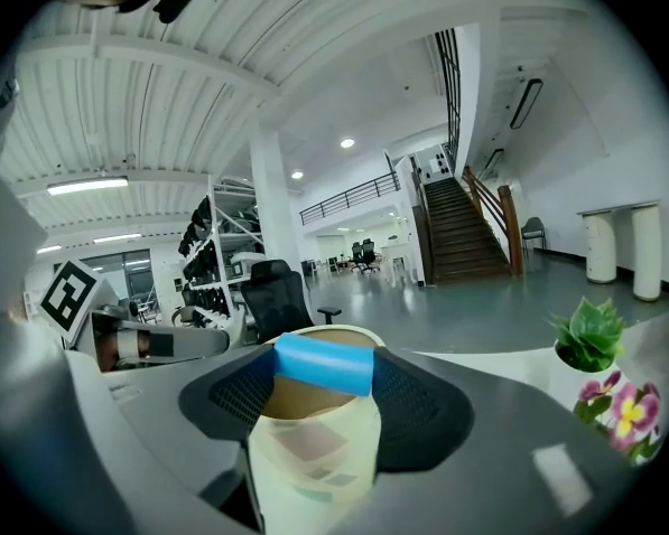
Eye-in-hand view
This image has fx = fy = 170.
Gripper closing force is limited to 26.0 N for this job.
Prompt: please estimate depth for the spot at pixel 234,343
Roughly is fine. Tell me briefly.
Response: Roughly 1.0 meters from the viewpoint.

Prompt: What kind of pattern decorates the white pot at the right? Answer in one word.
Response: Floral

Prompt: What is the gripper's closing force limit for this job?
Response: 26.0 N

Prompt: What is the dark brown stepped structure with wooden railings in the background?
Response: A staircase

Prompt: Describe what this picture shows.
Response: A wide-angle view from a gripper holding a blue object over a pale cup-like container, with a potted plant to the right and a large white room with office chairs, shelves and a staircase behind.

